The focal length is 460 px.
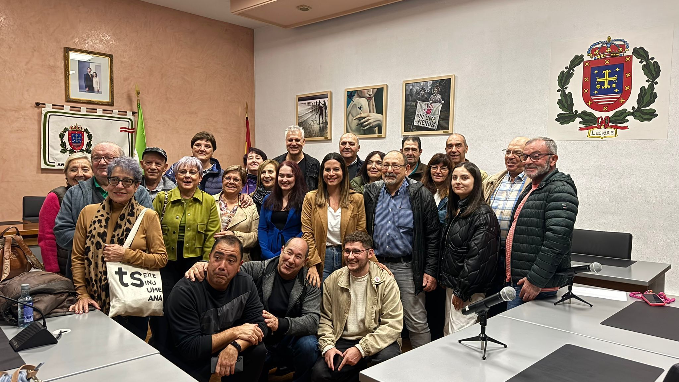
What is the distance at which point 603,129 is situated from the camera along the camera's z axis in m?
4.39

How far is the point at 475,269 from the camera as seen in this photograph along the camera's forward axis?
2850mm

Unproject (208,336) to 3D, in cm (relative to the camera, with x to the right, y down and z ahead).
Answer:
(-72, 80, 253)

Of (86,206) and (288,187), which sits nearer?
(86,206)

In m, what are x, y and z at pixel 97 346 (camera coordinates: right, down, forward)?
(-1.03, 0.66, 1.95)

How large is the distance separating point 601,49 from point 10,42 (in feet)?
21.3

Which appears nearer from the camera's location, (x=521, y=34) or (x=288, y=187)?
(x=288, y=187)

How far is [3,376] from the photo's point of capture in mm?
1549

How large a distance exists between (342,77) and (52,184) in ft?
13.3

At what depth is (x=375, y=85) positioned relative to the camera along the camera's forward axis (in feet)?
20.0

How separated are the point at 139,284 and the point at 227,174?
1.29 metres

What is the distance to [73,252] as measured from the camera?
2.53 meters

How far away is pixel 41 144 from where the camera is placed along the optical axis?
5730 millimetres

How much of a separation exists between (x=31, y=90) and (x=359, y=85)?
411 centimetres

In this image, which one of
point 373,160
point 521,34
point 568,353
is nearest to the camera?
point 568,353

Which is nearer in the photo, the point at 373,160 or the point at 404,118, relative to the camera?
the point at 373,160

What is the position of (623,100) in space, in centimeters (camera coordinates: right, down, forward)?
(263, -84, 426)

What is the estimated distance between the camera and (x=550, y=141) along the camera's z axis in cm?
274

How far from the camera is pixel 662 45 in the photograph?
4.05m

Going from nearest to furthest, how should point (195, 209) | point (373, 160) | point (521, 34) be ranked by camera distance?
1. point (195, 209)
2. point (373, 160)
3. point (521, 34)

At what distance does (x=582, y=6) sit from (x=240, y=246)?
4.06 meters

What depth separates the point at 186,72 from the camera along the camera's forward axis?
698 cm

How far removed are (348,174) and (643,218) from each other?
290 centimetres
